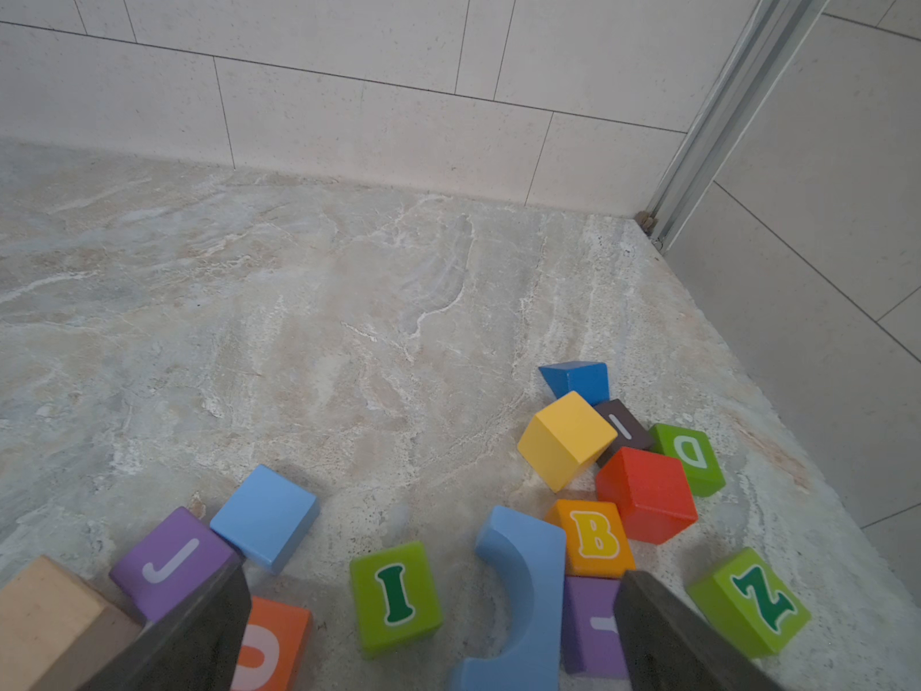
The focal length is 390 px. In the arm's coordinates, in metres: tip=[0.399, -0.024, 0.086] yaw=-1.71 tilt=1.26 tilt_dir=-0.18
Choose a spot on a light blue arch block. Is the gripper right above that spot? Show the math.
Light blue arch block: pixel (521, 543)
Where the gripper would land: (409, 643)
Offset right in the picture ≈ 0.039 m
Offset up in the picture ≈ 0.029 m
Picture right, in the arm's axes = (cos(yaw), sin(yaw)) = (cos(-1.71), sin(-1.71)) = (-0.139, -0.990)
Picture up, in the arm's axes = (-sin(yaw), cos(yaw)) = (0.990, -0.139)
Move = offset right × picture right + offset up × picture up = 0.039 × (-0.139, -0.990) + 0.029 × (0.990, -0.139) = (0.023, -0.043) m
Goal = tip + move = (0.399, -0.024) + (0.023, -0.043) = (0.422, -0.067) m
Length of the move = √(0.023² + (-0.043)²) = 0.049 m
Lined up (within 0.02 m)? 0.049 ≥ 0.02, so no
